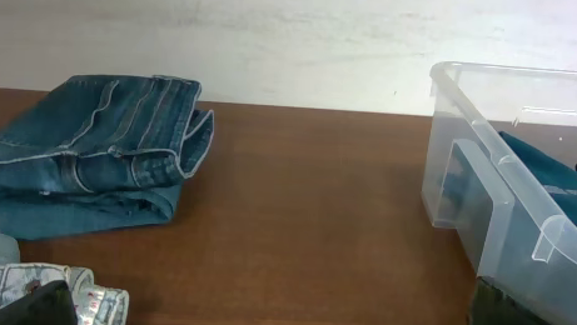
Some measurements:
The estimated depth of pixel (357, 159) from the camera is 50.1 centimetres.
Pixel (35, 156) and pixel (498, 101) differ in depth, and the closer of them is pixel (35, 156).
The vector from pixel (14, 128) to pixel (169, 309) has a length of 28.4 centimetres.
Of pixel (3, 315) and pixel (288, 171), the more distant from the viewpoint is pixel (288, 171).
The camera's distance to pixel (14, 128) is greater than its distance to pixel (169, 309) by 12.9 centimetres.
